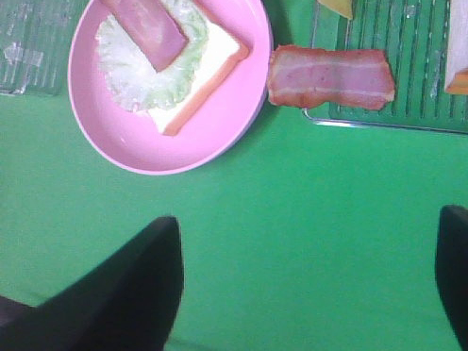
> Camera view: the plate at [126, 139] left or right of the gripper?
Confirmed: left.
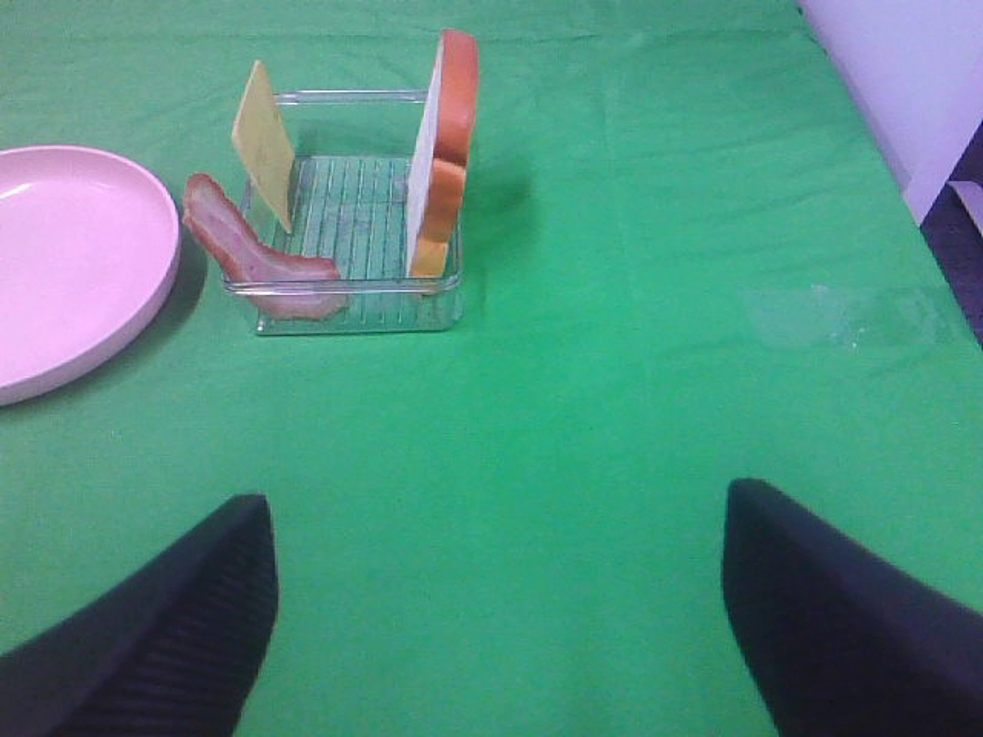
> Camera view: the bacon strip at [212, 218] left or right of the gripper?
Confirmed: left.
